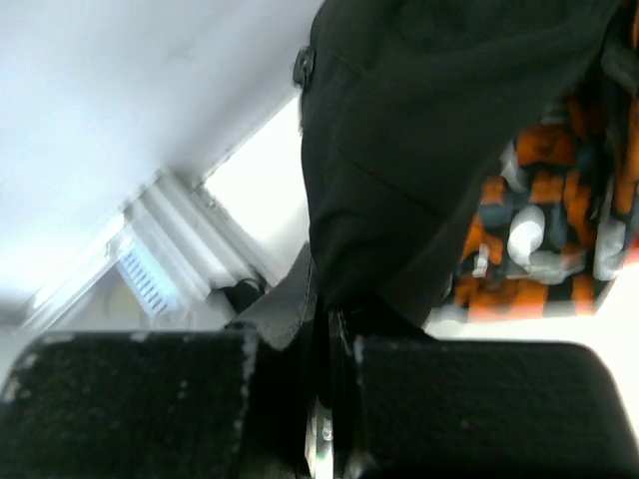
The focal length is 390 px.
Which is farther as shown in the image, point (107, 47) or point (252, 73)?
point (252, 73)

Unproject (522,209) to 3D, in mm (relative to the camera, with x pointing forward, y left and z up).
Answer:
(367, -180, 20)

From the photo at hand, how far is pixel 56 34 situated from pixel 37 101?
67 mm

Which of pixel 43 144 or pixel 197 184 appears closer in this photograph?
pixel 43 144

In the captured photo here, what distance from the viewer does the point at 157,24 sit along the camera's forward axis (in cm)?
39.7

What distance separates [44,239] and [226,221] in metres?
0.220

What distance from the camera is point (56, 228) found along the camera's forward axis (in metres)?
0.451

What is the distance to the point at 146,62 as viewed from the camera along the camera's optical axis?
412mm

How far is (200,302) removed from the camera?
480 mm

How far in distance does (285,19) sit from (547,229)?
0.403 metres

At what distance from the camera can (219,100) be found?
1.655ft

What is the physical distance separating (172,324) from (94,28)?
1.111 ft

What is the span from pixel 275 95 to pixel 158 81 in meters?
0.175

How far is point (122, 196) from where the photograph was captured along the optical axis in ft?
1.626

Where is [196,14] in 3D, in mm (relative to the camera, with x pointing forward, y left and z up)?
(418, 152, 236)

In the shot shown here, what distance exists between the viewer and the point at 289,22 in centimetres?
50.4

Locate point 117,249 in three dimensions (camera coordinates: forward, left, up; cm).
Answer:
(52.9, 30.4, -2.8)

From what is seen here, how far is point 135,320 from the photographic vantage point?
50.6cm

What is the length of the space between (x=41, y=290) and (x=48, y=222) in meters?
0.109

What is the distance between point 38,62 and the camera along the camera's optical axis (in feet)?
1.134
